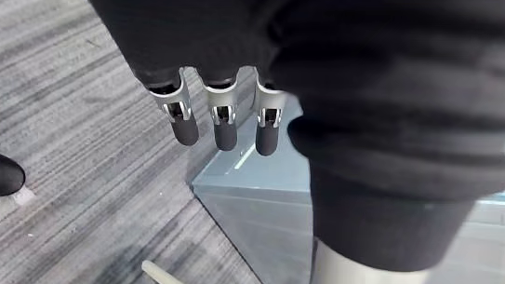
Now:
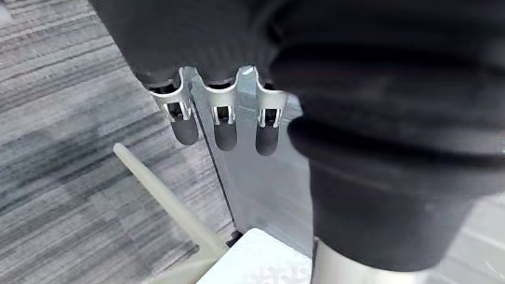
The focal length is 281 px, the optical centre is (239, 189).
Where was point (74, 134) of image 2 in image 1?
[107, 268]
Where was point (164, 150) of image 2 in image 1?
[184, 250]
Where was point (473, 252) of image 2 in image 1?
out of view
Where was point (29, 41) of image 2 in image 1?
[53, 208]
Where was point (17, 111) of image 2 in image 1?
[55, 269]
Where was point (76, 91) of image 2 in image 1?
[100, 232]
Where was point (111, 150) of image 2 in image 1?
[140, 269]
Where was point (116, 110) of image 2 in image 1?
[136, 233]
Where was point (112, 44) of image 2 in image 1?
[119, 182]
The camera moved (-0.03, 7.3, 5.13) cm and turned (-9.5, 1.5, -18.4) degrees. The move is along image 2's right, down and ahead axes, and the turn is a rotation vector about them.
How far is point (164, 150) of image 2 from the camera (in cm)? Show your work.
In image 1: (184, 250)
Lens distortion: small
With the camera's turn undone = (184, 250) rotated by (9.5, -1.5, 18.4) degrees = (168, 182)
Shift in y = 182 - 150 = 32 px
Pixels from centre = 182 - 189 = -7 px
Depth = (focal length · move down - pixels from centre · move ahead) / shift = (281 · 7.3 - (-7) · 5.13) / 32 = (2051.3 - (-35.91)) / 32 = 2087.21 / 32 = 65.2 cm
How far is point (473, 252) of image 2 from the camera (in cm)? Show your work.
In image 1: out of view, so can't triangulate
Depth ≈ 29.5 cm
